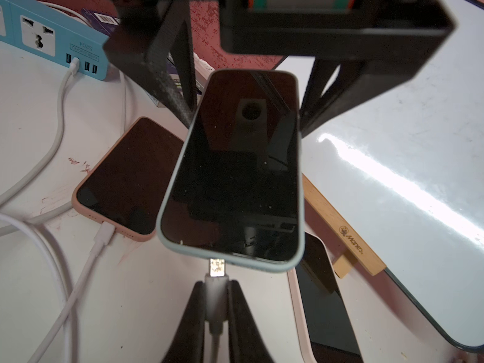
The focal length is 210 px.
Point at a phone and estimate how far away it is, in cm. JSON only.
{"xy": [231, 214], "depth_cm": 10.1}
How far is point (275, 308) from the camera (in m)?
0.203
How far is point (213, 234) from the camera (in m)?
0.096
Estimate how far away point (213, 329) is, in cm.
8.8
